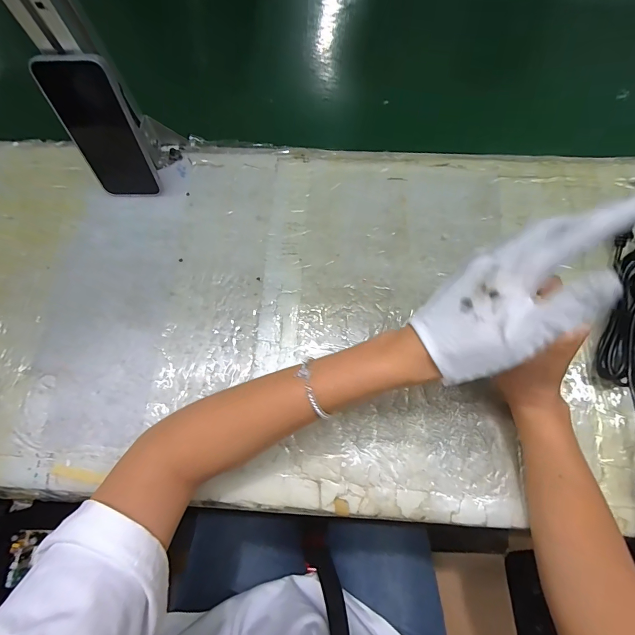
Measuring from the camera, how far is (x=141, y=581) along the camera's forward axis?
0.736 feet

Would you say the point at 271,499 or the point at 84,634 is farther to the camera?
the point at 271,499

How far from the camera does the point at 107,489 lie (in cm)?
27.4

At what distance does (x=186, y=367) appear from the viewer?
0.381 m

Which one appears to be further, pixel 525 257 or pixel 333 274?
pixel 333 274

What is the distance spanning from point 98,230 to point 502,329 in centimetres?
44.4

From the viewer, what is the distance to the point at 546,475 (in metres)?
0.301

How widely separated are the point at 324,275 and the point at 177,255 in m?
0.175

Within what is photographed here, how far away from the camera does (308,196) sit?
444 mm

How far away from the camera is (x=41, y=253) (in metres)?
0.442

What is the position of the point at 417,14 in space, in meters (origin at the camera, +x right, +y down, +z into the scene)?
(0.193, -0.583, 0.686)

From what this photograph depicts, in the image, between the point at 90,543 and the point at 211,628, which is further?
the point at 211,628

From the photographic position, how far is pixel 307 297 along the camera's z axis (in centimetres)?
40.4

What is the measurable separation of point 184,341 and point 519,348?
320 mm

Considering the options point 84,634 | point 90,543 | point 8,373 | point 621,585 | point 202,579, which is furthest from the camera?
point 202,579

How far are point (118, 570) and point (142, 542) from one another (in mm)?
18

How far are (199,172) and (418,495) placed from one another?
44.9 centimetres

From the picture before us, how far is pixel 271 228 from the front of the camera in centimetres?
43.2

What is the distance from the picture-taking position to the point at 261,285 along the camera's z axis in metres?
0.409

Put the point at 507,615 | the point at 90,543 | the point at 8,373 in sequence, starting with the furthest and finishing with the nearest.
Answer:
1. the point at 507,615
2. the point at 8,373
3. the point at 90,543

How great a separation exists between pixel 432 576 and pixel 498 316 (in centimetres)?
46.9

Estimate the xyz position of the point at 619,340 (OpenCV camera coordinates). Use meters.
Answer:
(0.306, 0.023, 0.361)

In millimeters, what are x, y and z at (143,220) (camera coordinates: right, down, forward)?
(-208, -115, 425)
